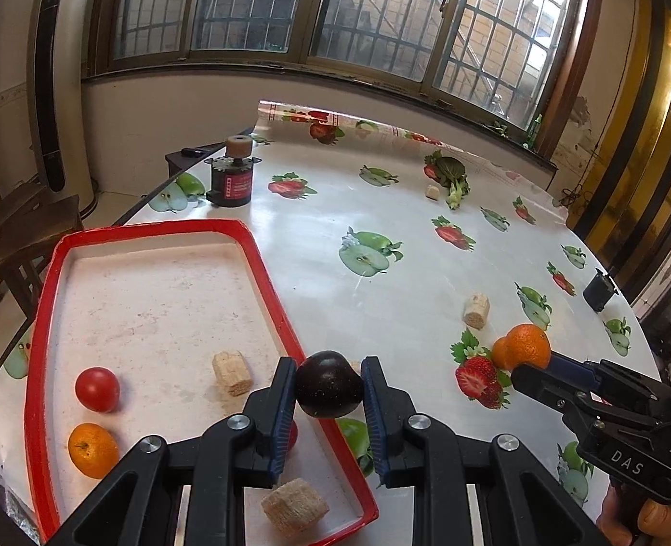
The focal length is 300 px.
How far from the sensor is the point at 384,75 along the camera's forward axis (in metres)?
1.201

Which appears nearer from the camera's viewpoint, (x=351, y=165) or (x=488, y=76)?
(x=351, y=165)

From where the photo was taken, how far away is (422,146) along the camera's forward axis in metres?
0.616

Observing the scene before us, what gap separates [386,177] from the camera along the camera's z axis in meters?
0.570

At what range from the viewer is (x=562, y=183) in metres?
1.204

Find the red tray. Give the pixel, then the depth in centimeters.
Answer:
(266, 281), 25.7 centimeters

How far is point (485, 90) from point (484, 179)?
105.6 cm

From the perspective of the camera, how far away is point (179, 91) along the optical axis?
3.936 feet

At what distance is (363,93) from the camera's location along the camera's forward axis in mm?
1181

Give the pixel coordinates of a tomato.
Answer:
(97, 389)

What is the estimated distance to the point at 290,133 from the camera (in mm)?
597

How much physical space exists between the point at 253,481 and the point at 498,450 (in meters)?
0.068

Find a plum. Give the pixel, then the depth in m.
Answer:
[328, 384], 0.106 m

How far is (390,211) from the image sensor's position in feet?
1.514

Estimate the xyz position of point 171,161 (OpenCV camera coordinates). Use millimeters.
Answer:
(-699, -489, 1072)

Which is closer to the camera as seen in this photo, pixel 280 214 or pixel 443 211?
pixel 280 214

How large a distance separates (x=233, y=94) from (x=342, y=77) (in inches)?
21.03

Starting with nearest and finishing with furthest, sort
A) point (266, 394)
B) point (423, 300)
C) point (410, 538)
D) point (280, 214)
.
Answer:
point (266, 394) < point (410, 538) < point (423, 300) < point (280, 214)

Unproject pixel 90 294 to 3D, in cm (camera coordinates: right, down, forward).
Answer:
(-22.5, 1.6, 20.4)

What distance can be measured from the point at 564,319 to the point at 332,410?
45.7 centimetres
